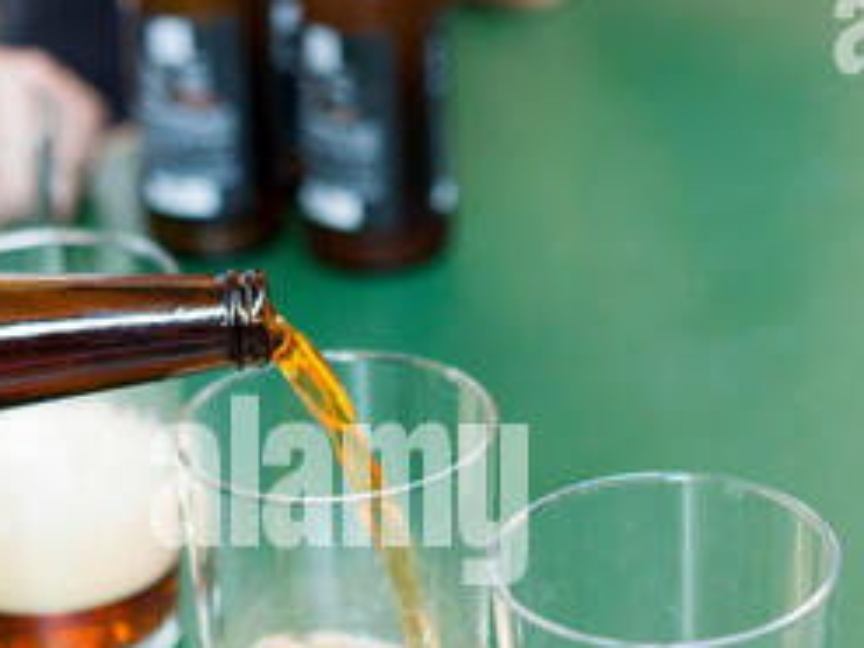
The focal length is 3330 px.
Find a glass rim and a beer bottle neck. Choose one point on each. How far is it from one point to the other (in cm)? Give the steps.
Glass rim: pixel (673, 481), depth ≈ 86.3 cm
Beer bottle neck: pixel (85, 334), depth ≈ 89.3 cm
Gap in the image plane ≈ 16.0 cm
Depth gap = 89.3 - 86.3 = 3.0 cm
Distance = √(gap in the image plane² + depth gap²) = √(16.0² + 3.0²) = 16.3 cm
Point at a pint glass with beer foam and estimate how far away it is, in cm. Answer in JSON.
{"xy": [344, 611], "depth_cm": 94.2}
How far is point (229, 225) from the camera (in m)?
1.246
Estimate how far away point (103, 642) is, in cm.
98.2
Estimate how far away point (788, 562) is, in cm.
83.9
